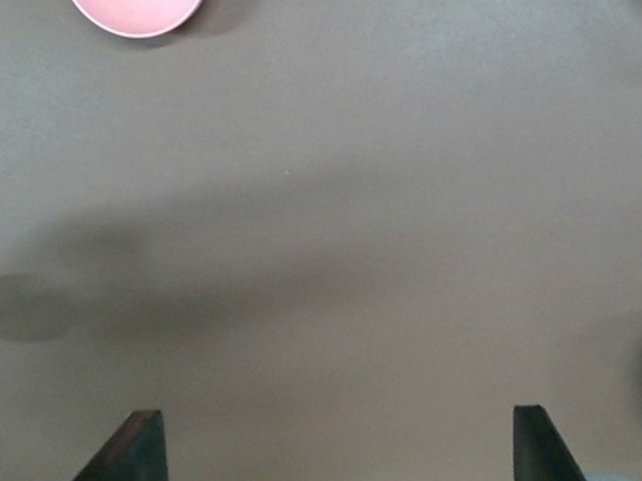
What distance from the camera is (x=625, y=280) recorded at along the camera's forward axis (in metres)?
0.592

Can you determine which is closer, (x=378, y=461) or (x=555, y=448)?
(x=555, y=448)

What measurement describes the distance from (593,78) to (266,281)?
391 mm

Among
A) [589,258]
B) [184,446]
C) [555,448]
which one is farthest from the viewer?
[184,446]

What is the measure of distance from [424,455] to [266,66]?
457 mm

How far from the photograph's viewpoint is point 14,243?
2.171ft

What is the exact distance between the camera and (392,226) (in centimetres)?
60.7

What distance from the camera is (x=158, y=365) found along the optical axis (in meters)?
0.680

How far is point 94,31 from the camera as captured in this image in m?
0.591

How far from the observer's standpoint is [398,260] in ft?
2.021

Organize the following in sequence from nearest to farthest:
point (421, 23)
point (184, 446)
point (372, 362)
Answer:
1. point (421, 23)
2. point (372, 362)
3. point (184, 446)

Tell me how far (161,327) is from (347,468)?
0.262 m

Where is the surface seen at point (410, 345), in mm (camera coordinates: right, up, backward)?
(97, -113, -640)

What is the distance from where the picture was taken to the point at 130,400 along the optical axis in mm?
696

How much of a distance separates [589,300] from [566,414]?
13.5cm

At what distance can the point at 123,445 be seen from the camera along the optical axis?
13.7cm

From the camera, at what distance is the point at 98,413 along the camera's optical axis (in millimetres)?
705

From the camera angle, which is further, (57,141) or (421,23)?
(57,141)

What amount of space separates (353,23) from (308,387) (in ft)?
1.273

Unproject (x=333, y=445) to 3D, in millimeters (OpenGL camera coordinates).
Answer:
(16, -229, -682)

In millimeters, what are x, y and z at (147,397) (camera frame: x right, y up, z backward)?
(-191, -174, -692)

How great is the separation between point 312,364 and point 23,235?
335mm

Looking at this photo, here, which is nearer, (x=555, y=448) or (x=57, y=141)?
(x=555, y=448)
